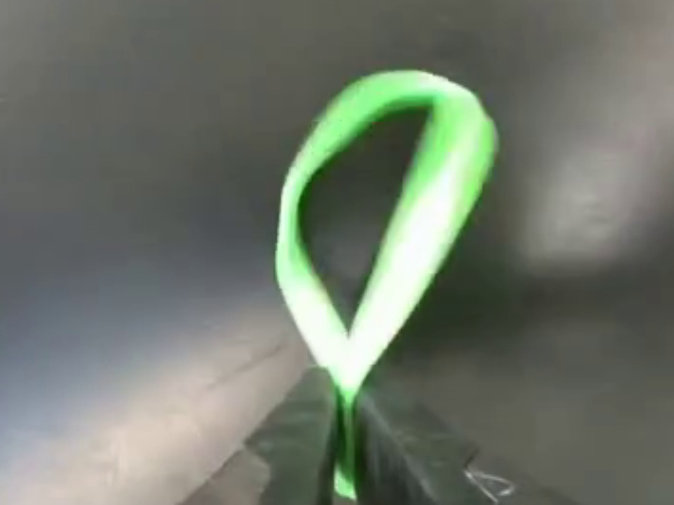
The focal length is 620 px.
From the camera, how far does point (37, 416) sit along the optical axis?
0.129 meters

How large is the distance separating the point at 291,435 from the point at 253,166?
0.049m

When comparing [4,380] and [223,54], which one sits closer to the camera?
[223,54]

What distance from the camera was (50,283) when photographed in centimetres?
11.8

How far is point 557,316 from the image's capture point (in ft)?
0.343

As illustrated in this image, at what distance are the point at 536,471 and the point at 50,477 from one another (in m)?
0.105

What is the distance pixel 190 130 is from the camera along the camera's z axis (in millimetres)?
105

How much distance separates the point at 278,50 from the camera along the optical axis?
0.099 m

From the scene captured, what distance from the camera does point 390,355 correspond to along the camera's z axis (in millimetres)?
111

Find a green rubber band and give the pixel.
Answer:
[386,224]

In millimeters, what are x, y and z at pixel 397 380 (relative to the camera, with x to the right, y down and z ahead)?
(11, 23, 112)

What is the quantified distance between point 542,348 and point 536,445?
0.064 ft

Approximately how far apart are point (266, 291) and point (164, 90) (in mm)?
39

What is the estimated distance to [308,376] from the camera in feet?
0.326

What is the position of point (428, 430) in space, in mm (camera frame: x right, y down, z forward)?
(12, 23, 79)

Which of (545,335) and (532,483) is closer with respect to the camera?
(532,483)

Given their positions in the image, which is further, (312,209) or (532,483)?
(312,209)

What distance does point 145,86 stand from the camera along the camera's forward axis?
104 millimetres
